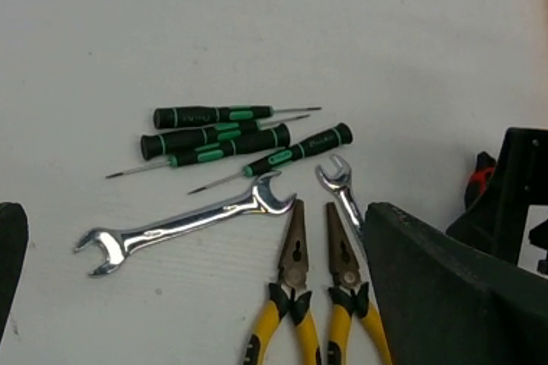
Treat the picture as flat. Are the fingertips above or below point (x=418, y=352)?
Above.
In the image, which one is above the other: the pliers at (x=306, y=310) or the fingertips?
The fingertips.
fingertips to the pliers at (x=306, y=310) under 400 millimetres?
Yes.
